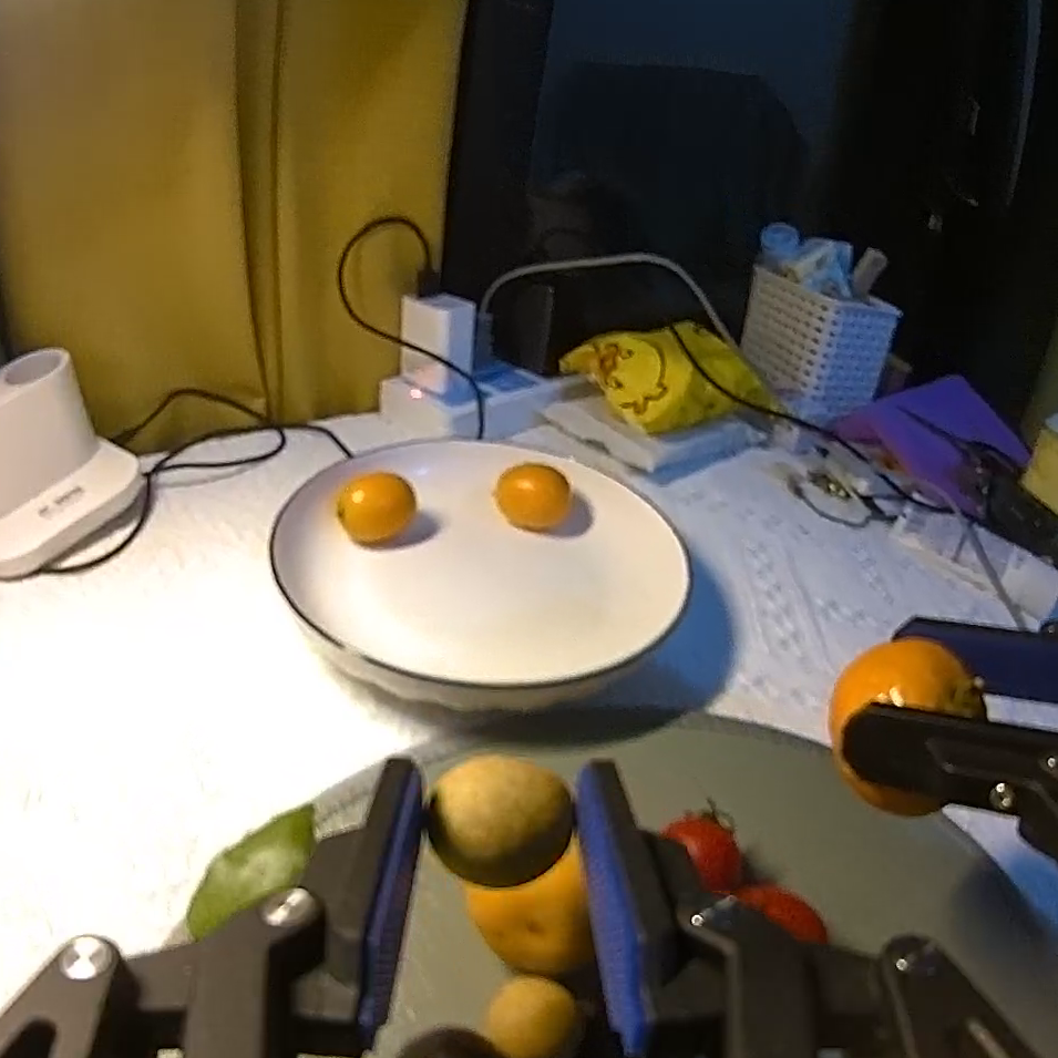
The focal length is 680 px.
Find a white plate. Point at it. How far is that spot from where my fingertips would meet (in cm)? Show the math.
Where the fingertips would meet: pixel (493, 790), depth ≈ 13.1 cm
White plate: pixel (488, 628), depth ≈ 27.4 cm
Ahead = object depth - fingertip depth = 27.4 - 13.1 = 14.3 cm
Right of the fingertips ≈ -0.2 cm
Down from the fingertips ≈ -2.9 cm
Total distance = √(ahead² + right² + down²) = √(14.3² + (-0.2)² + (-2.9)²) = 14.6 cm
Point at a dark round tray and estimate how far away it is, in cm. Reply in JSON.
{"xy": [1003, 984], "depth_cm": 15.9}
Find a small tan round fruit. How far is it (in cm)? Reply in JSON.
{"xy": [500, 820], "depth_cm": 11.3}
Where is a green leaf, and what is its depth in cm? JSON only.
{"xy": [250, 874], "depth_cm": 18.1}
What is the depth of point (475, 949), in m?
0.17
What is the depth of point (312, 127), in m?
0.29
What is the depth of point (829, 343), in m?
0.44
